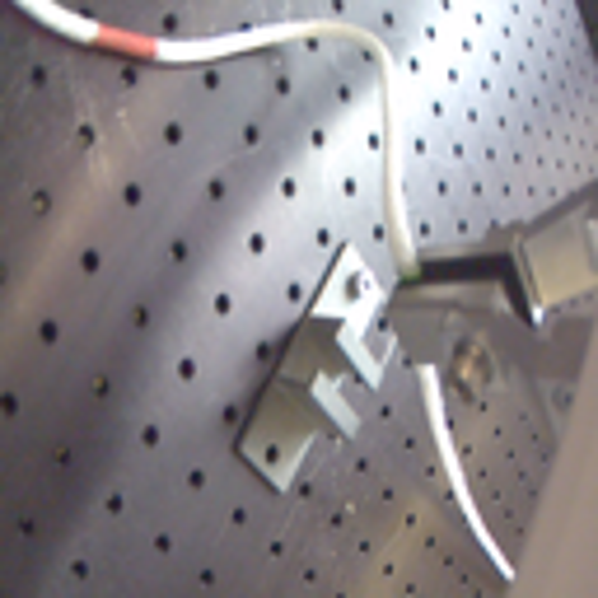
| Euclidean the spot at pixel <464, 161>–the spot at pixel <249, 44> (cm) | 15.1 |
| the spot at pixel <193, 72> distance from lens (cm) | 18.6 |
| the spot at pixel <179, 534> camera depth (cm) | 18.9 |
| closer one (the spot at pixel <338, 128>, the spot at pixel <165, 413>) | spot at pixel <165, 413> |
| nearer the camera, the spot at pixel <464, 161> or the spot at pixel <249, 44> | spot at pixel <249, 44> |
| range the spot at pixel <193, 72> to the spot at pixel <165, 413> (cm) | 10.3 |
| the spot at pixel <207, 189> depth (from camera) (cm) | 19.2 |
